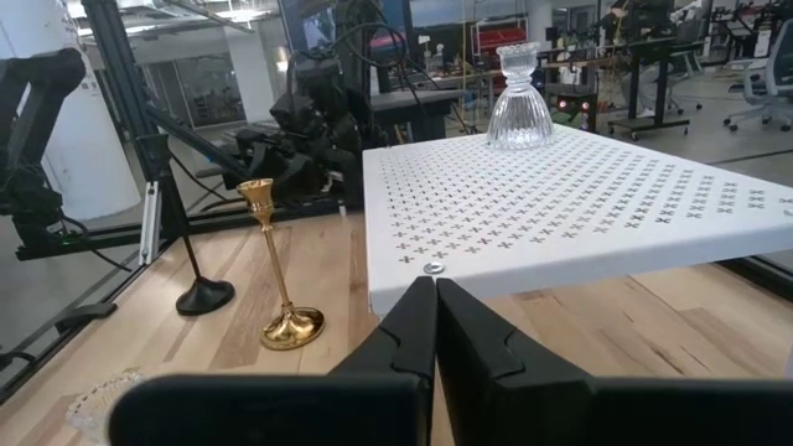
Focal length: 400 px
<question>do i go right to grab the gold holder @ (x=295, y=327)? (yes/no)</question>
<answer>no</answer>
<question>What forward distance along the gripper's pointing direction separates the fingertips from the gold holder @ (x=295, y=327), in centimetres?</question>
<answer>Something like 25.4 centimetres.</answer>
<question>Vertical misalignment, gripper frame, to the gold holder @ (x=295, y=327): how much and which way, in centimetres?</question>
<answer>It's 18.7 centimetres down.</answer>
